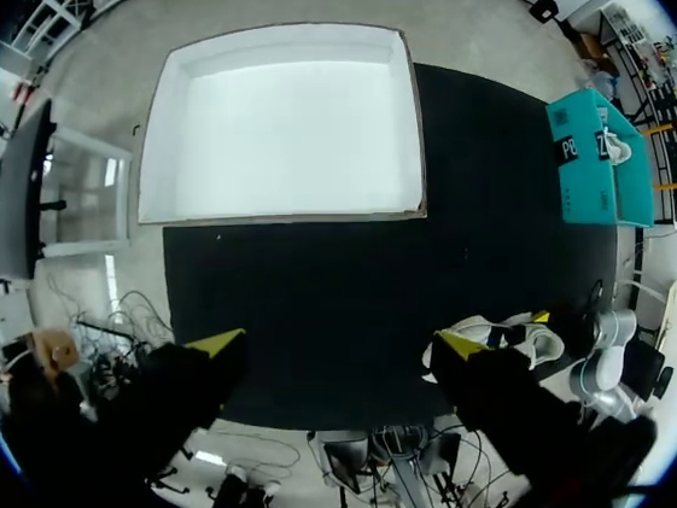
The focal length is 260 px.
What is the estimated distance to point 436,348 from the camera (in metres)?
0.094

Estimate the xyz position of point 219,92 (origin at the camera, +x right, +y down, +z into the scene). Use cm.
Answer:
(-21.1, -28.4, 34.6)

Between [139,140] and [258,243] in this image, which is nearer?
[258,243]

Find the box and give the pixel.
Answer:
[289, 120]

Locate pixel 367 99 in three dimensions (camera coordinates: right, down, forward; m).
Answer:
(0.048, -0.254, 0.362)

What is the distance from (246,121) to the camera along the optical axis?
35.5 centimetres

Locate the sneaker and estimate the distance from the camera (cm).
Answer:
(511, 337), 34.3 cm

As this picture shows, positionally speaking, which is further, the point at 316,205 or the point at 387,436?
the point at 387,436

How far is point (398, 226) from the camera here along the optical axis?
0.384 m

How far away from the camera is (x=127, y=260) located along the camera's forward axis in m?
1.130

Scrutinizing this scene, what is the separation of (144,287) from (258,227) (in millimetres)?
1297

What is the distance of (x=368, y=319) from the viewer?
0.395 metres

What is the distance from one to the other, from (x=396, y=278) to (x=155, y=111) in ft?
1.504

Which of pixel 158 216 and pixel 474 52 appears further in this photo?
pixel 474 52

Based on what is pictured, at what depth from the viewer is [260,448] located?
1245mm

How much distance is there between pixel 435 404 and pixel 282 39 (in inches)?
27.93

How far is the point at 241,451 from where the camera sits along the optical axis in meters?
1.246

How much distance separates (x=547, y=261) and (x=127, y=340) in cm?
192.5

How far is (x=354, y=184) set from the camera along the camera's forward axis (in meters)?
0.374
